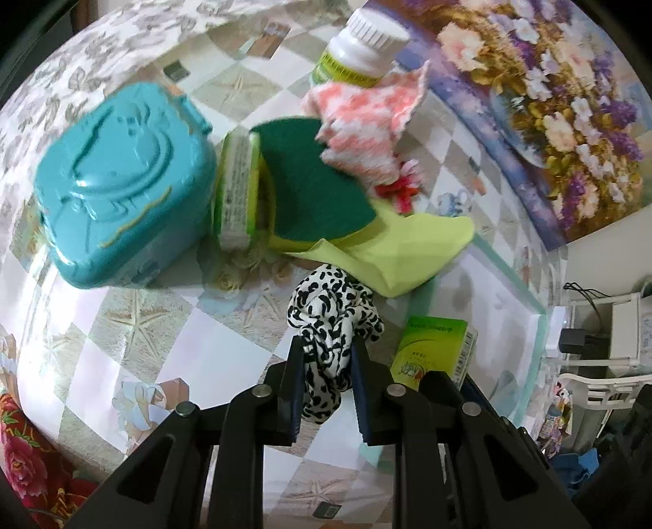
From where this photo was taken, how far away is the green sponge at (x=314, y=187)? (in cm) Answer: 15.3 centimetres
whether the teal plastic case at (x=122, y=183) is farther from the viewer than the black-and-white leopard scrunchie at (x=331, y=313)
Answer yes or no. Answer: no
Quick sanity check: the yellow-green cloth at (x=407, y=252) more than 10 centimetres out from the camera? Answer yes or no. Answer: yes
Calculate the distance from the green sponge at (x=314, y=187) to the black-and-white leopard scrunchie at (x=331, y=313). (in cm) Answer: 8.3 centimetres
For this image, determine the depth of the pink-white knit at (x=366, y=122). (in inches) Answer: 4.9 inches
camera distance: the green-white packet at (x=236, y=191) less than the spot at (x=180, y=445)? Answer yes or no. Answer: no
